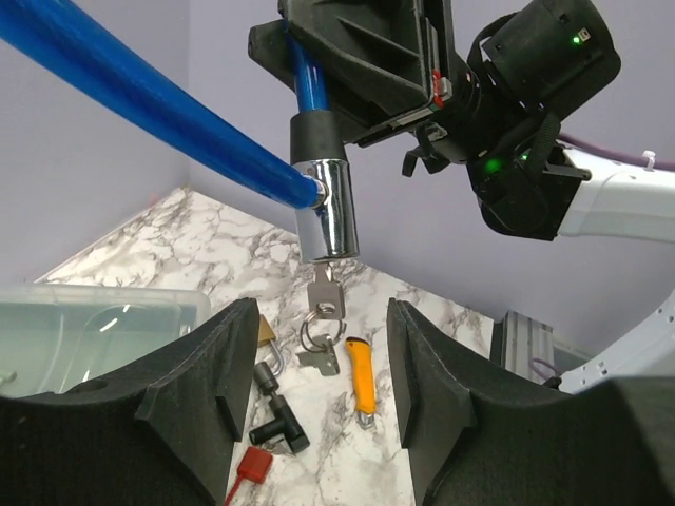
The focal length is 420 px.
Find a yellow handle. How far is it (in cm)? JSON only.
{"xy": [357, 347], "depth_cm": 65.2}
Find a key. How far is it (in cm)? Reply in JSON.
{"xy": [324, 290], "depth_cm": 16.1}
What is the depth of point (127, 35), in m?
0.625
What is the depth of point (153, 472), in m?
0.068
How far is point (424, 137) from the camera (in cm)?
27.1
